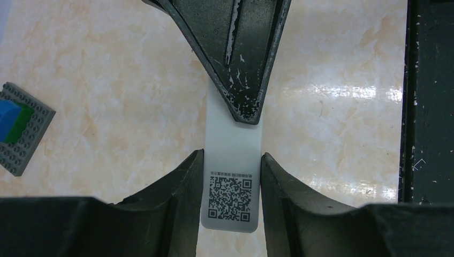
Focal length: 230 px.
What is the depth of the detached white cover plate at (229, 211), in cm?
14.0
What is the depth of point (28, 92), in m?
0.422
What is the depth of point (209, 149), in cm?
14.0
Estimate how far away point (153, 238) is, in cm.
5.6
